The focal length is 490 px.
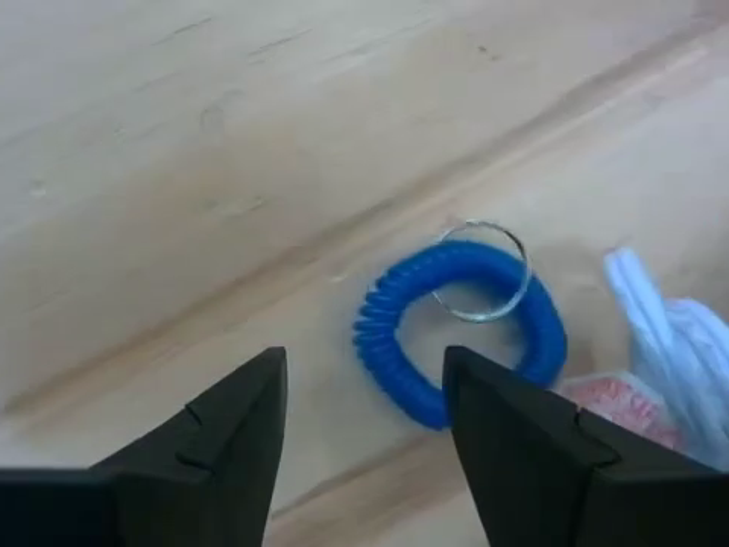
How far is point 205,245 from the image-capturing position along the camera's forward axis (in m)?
0.107

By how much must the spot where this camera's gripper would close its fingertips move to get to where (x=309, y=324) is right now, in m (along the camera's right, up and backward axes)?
(-0.014, 0.008, -0.007)

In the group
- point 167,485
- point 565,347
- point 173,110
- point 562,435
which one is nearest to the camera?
point 167,485

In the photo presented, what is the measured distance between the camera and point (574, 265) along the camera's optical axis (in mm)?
137

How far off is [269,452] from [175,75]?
0.258 ft

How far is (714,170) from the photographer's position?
0.482ft

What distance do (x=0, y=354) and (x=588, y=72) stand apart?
0.507ft

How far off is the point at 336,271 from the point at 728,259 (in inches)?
4.69

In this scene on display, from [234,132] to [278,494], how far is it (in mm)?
87

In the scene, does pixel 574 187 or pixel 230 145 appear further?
pixel 574 187

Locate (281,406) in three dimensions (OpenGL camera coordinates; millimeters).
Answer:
(-16, -25, -93)

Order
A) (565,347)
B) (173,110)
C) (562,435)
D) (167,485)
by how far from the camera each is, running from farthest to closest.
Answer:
(565,347), (173,110), (562,435), (167,485)

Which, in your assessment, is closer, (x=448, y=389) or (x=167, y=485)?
(x=167, y=485)

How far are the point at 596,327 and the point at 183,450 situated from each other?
119 mm

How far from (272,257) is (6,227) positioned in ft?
0.182

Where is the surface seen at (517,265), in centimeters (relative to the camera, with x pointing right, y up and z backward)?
(3.7, 0.2, -12.4)

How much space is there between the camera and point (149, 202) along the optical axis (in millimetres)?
103

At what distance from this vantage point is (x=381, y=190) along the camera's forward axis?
0.118 meters

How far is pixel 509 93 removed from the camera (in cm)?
12.5

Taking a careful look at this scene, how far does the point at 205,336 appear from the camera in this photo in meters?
0.110

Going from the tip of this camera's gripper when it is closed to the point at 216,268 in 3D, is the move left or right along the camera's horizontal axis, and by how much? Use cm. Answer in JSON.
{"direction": "left", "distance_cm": 3.5}

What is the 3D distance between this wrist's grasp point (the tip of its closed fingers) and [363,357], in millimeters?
7

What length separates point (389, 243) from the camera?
0.395ft

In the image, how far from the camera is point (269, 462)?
0.277 feet

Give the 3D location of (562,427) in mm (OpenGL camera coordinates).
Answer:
(28, -22, -71)

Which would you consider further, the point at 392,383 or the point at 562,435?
the point at 392,383

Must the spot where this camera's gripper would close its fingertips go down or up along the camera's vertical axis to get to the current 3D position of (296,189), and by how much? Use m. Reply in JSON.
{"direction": "up", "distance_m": 0.039}
